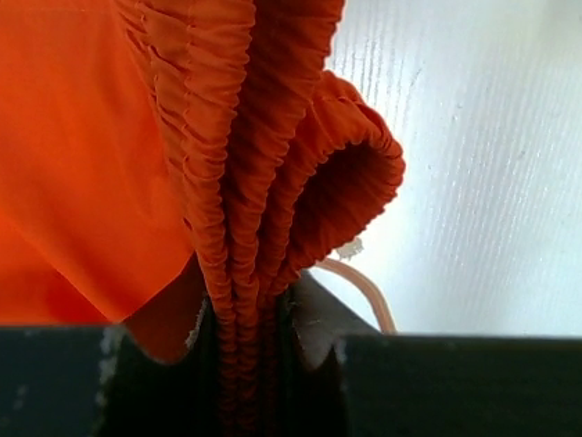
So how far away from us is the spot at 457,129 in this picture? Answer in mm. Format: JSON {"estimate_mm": 325}
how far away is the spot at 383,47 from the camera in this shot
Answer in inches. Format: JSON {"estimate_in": 11.9}
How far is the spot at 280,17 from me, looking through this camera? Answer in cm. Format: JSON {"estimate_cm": 9.6}
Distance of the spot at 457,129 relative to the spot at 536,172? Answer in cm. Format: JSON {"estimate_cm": 6.0}
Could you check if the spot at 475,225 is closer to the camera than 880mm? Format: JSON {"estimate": true}
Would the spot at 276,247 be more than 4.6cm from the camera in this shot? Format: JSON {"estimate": true}
